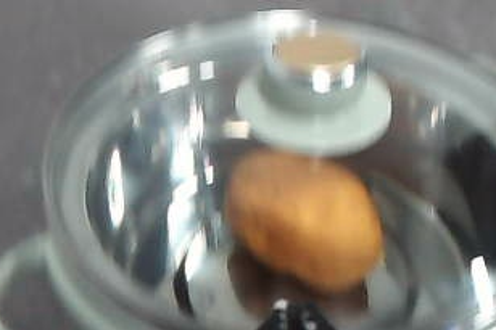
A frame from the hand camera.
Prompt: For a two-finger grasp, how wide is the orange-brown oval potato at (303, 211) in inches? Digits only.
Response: 3.5

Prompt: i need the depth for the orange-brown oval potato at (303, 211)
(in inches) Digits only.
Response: 14.6

